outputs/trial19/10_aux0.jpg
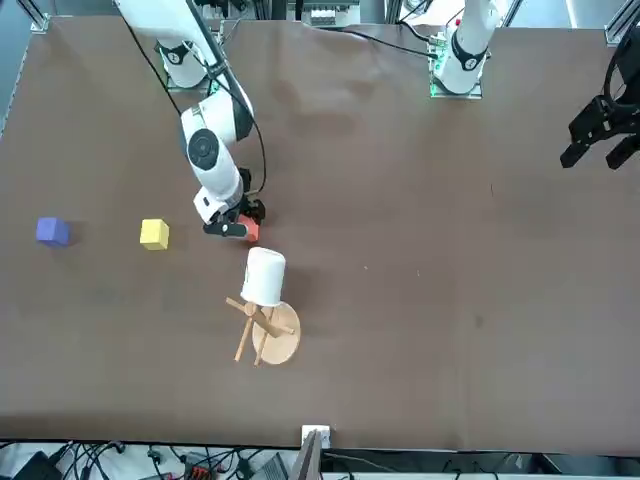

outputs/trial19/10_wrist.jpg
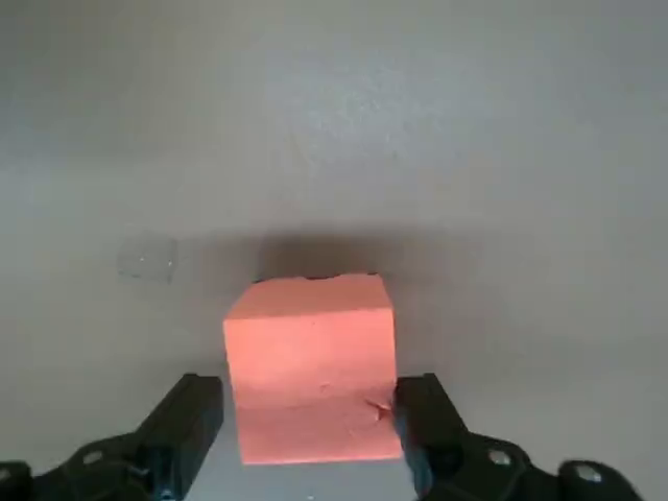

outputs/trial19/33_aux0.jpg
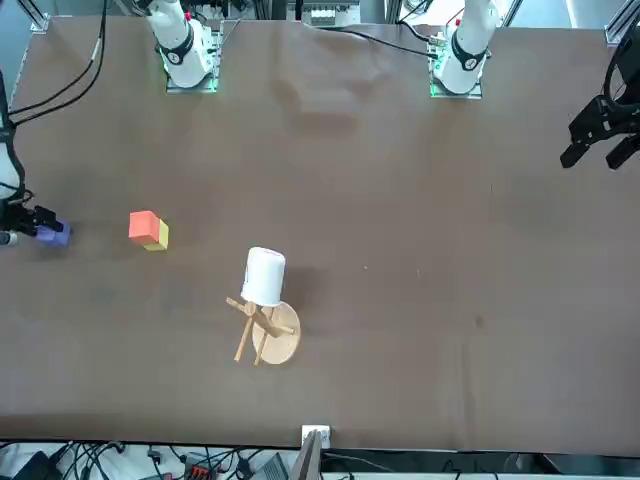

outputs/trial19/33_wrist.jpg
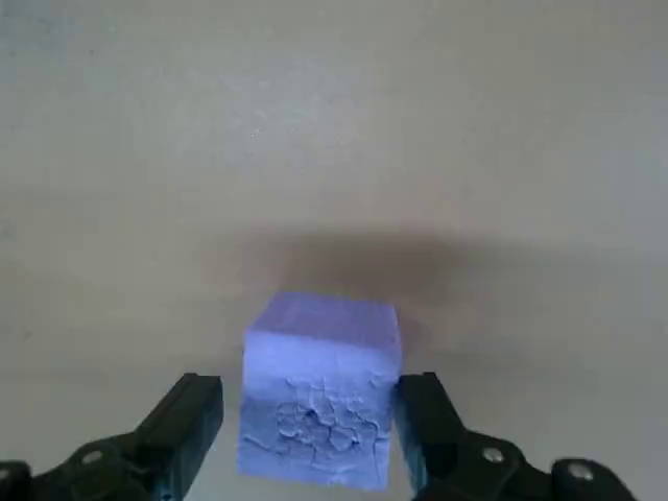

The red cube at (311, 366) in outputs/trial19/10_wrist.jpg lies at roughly 0.143 m from the camera.
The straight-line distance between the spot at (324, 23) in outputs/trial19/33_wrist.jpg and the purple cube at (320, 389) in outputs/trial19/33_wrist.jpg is 0.158 m.
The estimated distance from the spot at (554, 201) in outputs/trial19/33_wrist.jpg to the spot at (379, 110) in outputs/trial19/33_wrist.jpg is 0.094 m.
